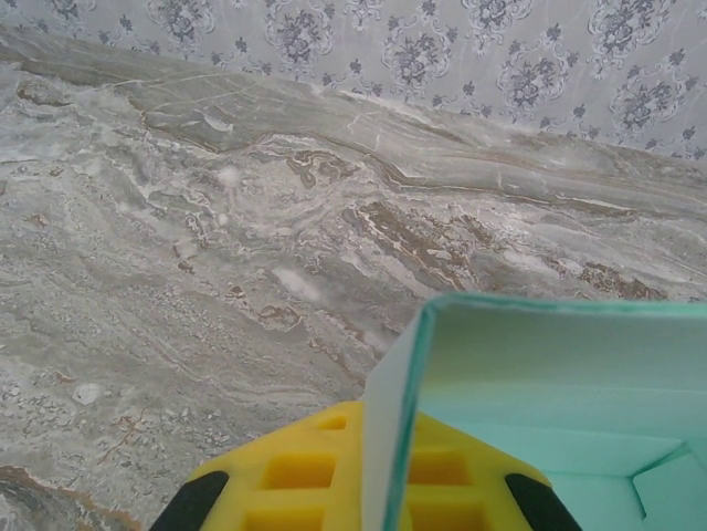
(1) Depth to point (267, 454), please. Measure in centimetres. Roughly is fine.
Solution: roughly 7 centimetres
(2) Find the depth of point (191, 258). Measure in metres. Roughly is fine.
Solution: roughly 0.25 metres
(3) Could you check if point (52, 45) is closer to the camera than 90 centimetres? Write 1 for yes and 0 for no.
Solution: 1
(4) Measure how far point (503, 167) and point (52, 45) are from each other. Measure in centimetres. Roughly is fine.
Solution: roughly 43 centimetres
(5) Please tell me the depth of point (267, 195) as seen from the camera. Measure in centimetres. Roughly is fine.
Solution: roughly 30 centimetres
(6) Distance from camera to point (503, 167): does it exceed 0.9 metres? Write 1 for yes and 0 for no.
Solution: 0
